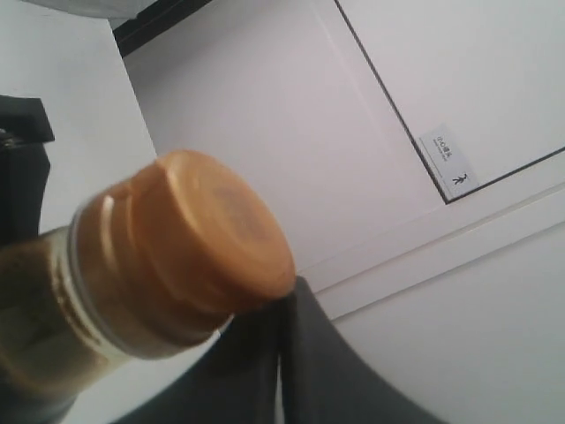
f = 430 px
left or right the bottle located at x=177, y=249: Left.
